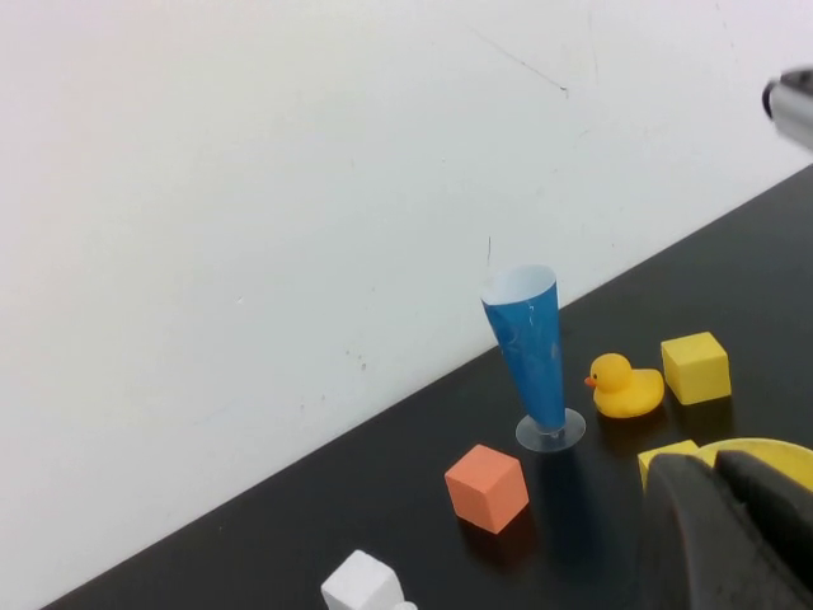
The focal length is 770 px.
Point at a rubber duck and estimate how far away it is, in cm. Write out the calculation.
Position in the image: (628, 393)
Endpoints: (589, 375), (658, 404)
Span in pixels = sqrt((658 - 589)^2 + (404 - 375)^2) = 75 px
True span ≈ 5.4 cm
Distance from the camera = focal length * true span / span in pixels = 770 * 5.4 / 75 = 55.4 cm
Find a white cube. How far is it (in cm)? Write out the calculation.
Position in the image: (362, 583)
Endpoints: (327, 580), (396, 580)
Span in pixels = 396 - 327 = 69 px
True span ≈ 4.4 cm
Distance from the camera = focal length * true span / span in pixels = 770 * 4.4 / 69 = 49.1 cm
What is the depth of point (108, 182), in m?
0.527
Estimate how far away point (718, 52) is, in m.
0.821
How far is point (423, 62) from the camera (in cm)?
63.4
